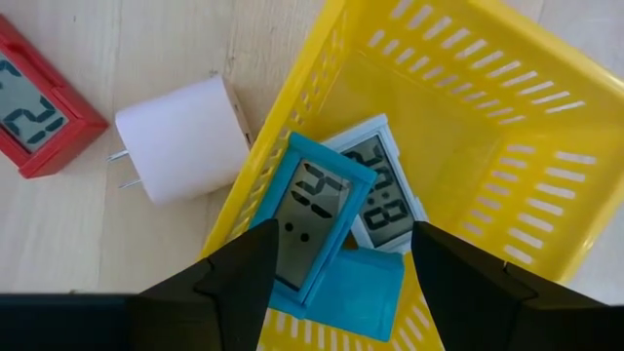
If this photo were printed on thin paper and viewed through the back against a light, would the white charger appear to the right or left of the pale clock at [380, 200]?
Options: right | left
right
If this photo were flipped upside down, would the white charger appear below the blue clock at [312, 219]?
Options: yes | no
yes
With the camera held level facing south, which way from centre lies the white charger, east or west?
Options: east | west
east
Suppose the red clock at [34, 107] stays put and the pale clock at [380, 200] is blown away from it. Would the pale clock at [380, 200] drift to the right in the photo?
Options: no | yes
yes
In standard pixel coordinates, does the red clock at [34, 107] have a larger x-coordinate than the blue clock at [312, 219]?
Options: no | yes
no
